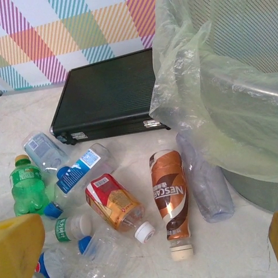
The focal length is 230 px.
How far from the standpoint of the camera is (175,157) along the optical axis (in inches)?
14.47

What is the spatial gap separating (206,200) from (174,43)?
252 millimetres

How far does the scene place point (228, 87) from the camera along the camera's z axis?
11.8cm

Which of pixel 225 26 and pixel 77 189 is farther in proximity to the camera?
pixel 77 189

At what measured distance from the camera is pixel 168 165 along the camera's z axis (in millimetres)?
358

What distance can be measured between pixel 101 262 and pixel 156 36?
358 mm

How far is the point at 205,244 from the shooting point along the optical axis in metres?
0.334

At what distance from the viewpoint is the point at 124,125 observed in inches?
18.26

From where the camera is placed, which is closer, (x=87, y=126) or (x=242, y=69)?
(x=242, y=69)

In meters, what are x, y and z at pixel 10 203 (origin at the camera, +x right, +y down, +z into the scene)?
(-0.288, 0.145, 0.525)

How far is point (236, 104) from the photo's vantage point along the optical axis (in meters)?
0.121

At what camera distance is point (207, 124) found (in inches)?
5.62

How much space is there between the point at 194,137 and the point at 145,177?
0.293 m

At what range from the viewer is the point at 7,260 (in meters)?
0.075

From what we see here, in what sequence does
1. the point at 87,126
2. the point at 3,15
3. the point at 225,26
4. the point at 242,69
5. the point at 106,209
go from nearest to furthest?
the point at 242,69
the point at 225,26
the point at 106,209
the point at 87,126
the point at 3,15

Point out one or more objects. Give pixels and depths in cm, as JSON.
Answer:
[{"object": "flat black case", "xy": [109, 93], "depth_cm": 49.9}, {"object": "green bottle", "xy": [28, 185], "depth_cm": 46.1}, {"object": "brown-labelled bottle", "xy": [167, 197], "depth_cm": 33.8}, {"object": "red-labelled bottle", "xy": [112, 203], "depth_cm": 36.3}]

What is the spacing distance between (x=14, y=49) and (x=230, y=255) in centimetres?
73.2

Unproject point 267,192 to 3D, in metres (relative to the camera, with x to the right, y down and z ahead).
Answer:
(0.149, 0.061, 0.254)
